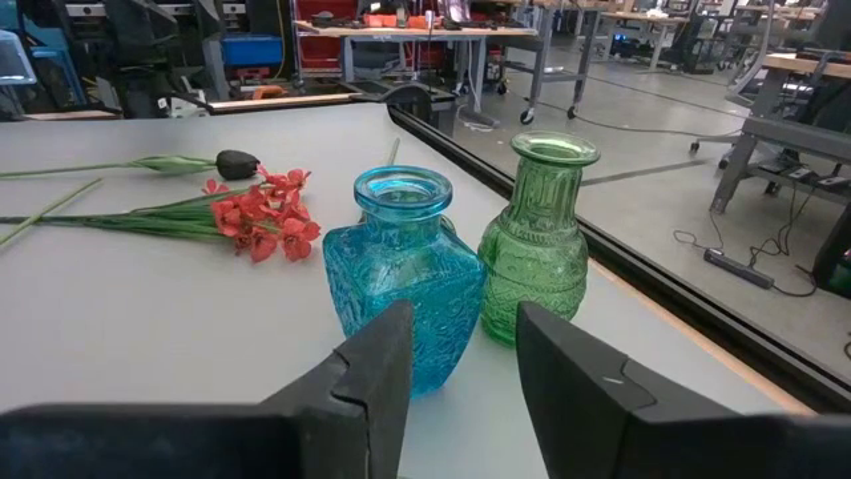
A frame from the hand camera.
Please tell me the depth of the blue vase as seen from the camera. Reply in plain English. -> I'd say 19.4 centimetres.
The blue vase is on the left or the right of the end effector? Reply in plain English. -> Left, I think.
